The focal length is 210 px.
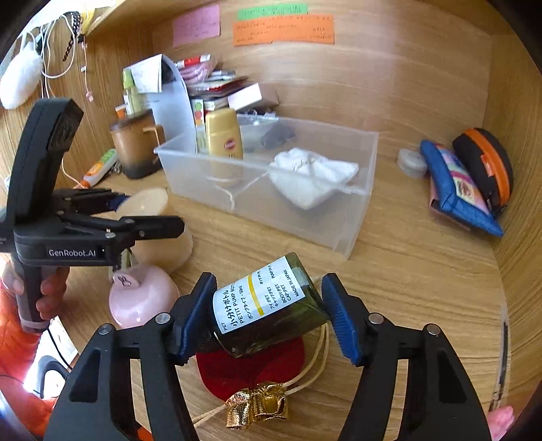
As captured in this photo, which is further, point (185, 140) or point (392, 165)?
point (392, 165)

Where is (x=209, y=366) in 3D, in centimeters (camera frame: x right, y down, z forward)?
(-3.7, 8.8, 10.6)

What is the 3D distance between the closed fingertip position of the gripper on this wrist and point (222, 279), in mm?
67

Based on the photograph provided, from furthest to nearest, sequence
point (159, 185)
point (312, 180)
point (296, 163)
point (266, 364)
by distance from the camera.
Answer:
point (159, 185), point (296, 163), point (312, 180), point (266, 364)

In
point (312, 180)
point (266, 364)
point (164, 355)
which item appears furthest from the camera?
point (312, 180)

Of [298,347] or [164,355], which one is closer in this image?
[164,355]

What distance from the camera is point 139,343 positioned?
0.184ft

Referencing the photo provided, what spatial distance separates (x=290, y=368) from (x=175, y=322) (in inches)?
2.99

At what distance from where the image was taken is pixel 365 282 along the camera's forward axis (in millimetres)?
169

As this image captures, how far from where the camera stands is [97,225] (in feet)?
0.35

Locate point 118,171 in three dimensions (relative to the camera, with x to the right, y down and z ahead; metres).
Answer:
(-0.317, -0.116, 0.352)

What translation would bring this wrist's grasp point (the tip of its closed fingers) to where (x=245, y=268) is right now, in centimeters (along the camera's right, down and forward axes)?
(-2.1, 0.3, 6.0)

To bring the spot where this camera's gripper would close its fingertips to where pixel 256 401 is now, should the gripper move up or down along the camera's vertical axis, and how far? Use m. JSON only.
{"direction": "down", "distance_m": 0.055}

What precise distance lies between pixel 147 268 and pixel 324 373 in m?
0.16

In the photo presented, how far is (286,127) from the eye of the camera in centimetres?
29.4

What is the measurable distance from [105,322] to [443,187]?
0.41 metres

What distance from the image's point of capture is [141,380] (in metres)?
0.11

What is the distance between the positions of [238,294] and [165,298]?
75mm

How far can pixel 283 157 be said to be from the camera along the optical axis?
24.5 centimetres

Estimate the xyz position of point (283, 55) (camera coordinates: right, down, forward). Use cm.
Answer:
(3.1, -32.8, 30.4)

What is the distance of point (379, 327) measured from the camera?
0.215 feet

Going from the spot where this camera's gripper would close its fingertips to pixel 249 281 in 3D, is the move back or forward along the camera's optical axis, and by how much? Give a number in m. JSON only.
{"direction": "back", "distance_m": 0.034}

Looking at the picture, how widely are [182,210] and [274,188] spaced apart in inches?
5.47

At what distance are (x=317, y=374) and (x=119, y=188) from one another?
0.41m

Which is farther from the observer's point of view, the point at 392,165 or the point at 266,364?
the point at 392,165

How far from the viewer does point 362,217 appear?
6.08 inches

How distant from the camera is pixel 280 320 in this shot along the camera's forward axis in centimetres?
8.4
